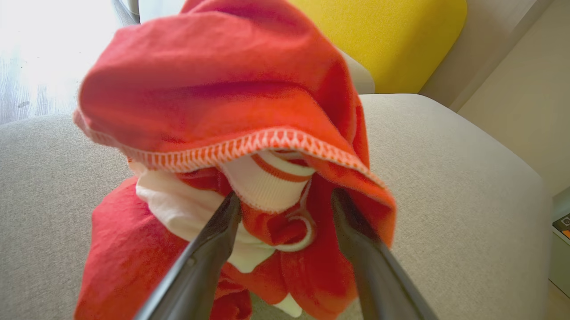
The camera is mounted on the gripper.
[request] what is distance of point [73, 169] to the camera
I need it in centimetres.
[reply] About 57.2cm from the camera.
[request] How far is point [40, 167] from me, looking through this camera, in centimetres?
[reply] Its depth is about 54.8cm.
[request] how far behind point [67, 178], depth-wise, is point [50, 68], in centimetres?
[reply] Close to 27.9cm.
[request] Camera-to-point [47, 214] range, in centimetres?
[reply] I'd estimate 47.8cm.
[request] What's the camera's distance to point [118, 21], in centimetres?
[reply] It's about 126.1cm away.
[request] Guess how far point [79, 196] is from the lens. I need it in centimetres.
[reply] Estimated at 52.9cm.
[request] Please estimate how far point [118, 21] lies from point [79, 196]. I need it in centimetres.
[reply] 125.9cm
